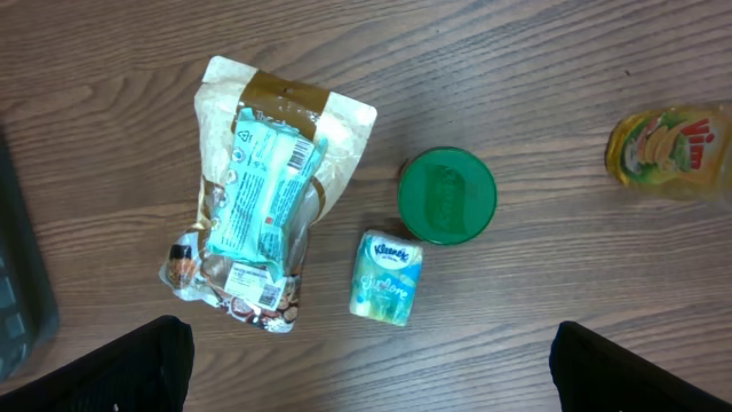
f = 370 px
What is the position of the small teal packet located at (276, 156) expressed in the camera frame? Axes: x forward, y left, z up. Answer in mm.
(305, 75, 42)

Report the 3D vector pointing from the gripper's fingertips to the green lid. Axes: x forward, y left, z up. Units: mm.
(150, -55, 42)

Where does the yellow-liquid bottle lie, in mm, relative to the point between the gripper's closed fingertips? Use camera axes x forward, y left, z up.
(140, -193, 66)

